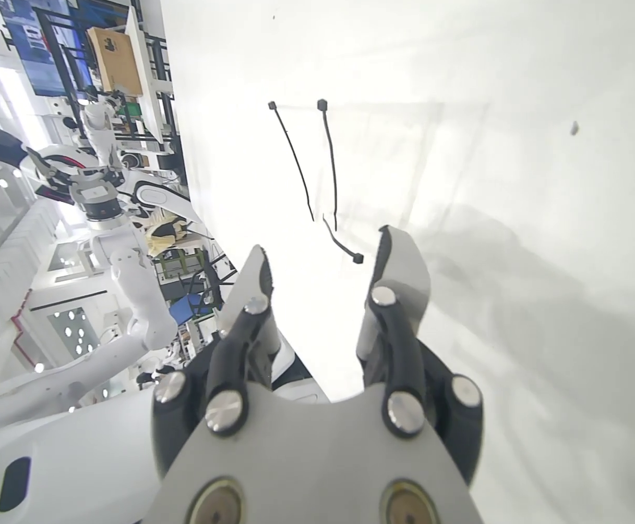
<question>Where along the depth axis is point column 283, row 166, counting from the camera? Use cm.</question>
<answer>24.3 centimeters.</answer>
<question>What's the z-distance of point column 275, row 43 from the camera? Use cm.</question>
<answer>19.3 centimeters.</answer>
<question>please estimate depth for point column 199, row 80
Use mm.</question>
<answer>389 millimeters.</answer>
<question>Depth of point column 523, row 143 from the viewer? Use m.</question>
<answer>0.079 meters.</answer>
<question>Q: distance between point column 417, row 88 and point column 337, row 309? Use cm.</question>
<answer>17.6 centimeters.</answer>
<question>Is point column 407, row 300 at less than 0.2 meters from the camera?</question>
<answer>Yes.</answer>
